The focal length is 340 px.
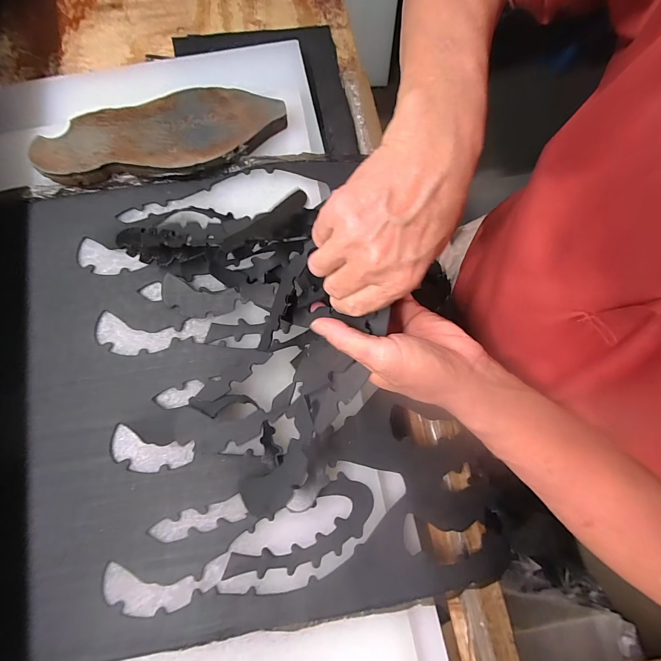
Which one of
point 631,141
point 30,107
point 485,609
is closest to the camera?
point 631,141

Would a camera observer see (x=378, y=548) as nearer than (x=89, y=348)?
Yes

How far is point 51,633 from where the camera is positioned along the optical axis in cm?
31.3

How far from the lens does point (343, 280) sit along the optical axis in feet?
0.776

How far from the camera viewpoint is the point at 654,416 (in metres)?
0.197

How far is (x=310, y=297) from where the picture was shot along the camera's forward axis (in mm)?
314

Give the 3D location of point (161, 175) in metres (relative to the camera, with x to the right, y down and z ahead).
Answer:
(-0.203, -0.186, 0.403)

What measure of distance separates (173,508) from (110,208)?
347 millimetres

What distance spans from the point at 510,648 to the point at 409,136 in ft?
1.533

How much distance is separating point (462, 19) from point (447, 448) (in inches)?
14.12

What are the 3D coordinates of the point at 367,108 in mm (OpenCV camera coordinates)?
(50, -301, 455)

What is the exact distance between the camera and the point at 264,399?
34.9 cm

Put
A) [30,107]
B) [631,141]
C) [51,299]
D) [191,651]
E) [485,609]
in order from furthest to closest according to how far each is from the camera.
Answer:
[30,107] > [51,299] > [485,609] > [191,651] > [631,141]

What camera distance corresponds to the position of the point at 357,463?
34.1 cm

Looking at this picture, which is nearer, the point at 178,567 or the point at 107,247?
the point at 178,567

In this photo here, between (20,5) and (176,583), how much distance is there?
2.743 feet

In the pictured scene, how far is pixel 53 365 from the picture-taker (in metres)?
0.359

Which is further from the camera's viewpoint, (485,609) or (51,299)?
(51,299)

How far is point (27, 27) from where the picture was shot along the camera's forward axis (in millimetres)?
509

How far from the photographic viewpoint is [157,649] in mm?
306

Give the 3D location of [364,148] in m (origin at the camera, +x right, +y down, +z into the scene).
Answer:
(0.046, -0.243, 0.447)

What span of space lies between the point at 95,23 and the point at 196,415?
2.070 ft

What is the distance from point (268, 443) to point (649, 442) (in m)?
0.293
